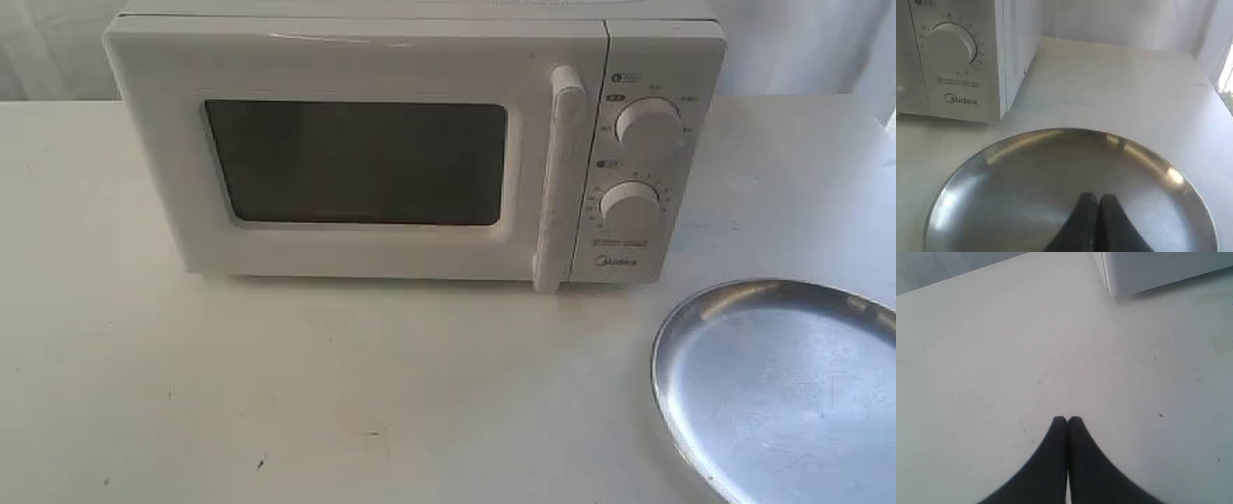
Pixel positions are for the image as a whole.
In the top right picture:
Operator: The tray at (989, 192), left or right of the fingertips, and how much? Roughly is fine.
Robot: Left by 11 centimetres
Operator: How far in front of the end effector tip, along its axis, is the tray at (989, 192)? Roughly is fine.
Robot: Approx. 18 centimetres
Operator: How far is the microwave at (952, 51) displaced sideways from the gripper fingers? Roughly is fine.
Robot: Left by 14 centimetres
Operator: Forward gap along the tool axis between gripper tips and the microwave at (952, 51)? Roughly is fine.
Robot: Approx. 24 centimetres
